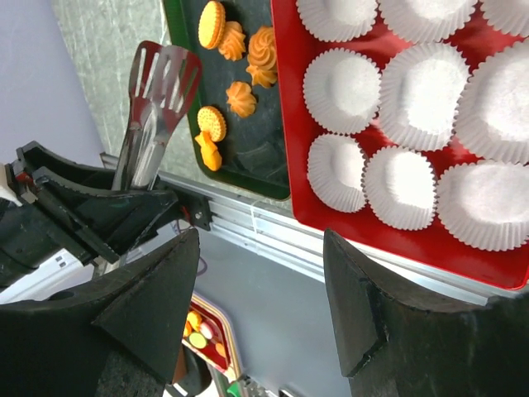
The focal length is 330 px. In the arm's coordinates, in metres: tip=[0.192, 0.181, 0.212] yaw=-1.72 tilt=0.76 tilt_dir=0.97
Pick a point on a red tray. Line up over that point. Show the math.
Red tray: pixel (431, 246)
Going straight down, the gripper lands at: (410, 128)
Offset right in the image ≈ 0.044 m
Offset up in the image ≈ -0.092 m
Image right, in the arm's axes = (cos(yaw), sin(yaw)) = (cos(-1.72), sin(-1.72)) = (-0.149, -0.989)
Image up, in the arm's axes = (-sin(yaw), cos(yaw)) = (0.989, -0.149)
Move = offset right × image right + offset up × image up = 0.044 × (-0.149, -0.989) + (-0.092) × (0.989, -0.149) = (-0.098, -0.030) m
New position = tip + move = (0.192, 0.181) + (-0.098, -0.030) = (0.094, 0.151) m
Distance to move = √((-0.098)² + (-0.030)²) = 0.102 m
Lined up to begin with (within 0.02 m)? 0.102 ≥ 0.02, so no
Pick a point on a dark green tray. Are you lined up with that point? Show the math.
Dark green tray: pixel (252, 148)
Going straight down, the gripper lands at: (410, 128)
Offset right in the image ≈ -0.194 m
Offset up in the image ≈ -0.080 m
Image right, in the arm's axes = (cos(yaw), sin(yaw)) = (cos(-1.72), sin(-1.72)) = (-0.149, -0.989)
Image up, in the arm's axes = (-sin(yaw), cos(yaw)) = (0.989, -0.149)
Move = offset right × image right + offset up × image up = -0.194 × (-0.149, -0.989) + (-0.080) × (0.989, -0.149) = (-0.050, 0.204) m
New position = tip + move = (0.192, 0.181) + (-0.050, 0.204) = (0.142, 0.385) m
Distance to move = √((-0.050)² + 0.204²) = 0.210 m
Lined up (within 0.02 m)? 0.210 ≥ 0.02, so no
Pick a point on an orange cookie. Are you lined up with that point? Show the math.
Orange cookie: pixel (212, 24)
Going straight down, the gripper lands at: (410, 128)
Offset right in the image ≈ -0.222 m
Offset up in the image ≈ 0.065 m
Image right, in the arm's axes = (cos(yaw), sin(yaw)) = (cos(-1.72), sin(-1.72)) = (-0.149, -0.989)
Image up, in the arm's axes = (-sin(yaw), cos(yaw)) = (0.989, -0.149)
Move = offset right × image right + offset up × image up = -0.222 × (-0.149, -0.989) + 0.065 × (0.989, -0.149) = (0.097, 0.210) m
New position = tip + move = (0.192, 0.181) + (0.097, 0.210) = (0.289, 0.391) m
Distance to move = √(0.097² + 0.210²) = 0.231 m
Lined up (within 0.02 m)? 0.231 ≥ 0.02, so no
